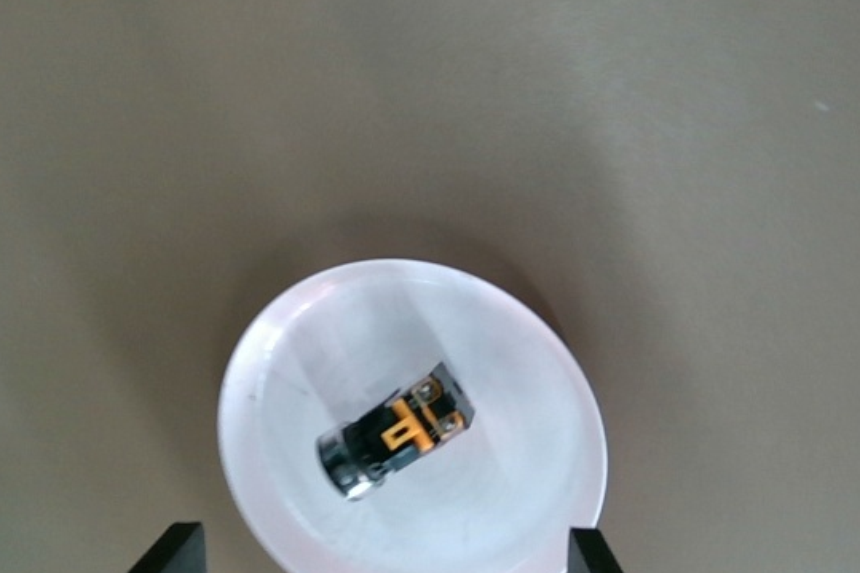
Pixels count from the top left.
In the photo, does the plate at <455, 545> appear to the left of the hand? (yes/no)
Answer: no
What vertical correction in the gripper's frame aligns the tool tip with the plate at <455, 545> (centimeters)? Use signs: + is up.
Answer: -7.0
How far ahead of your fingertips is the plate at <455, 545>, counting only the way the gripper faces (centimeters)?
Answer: 13.7
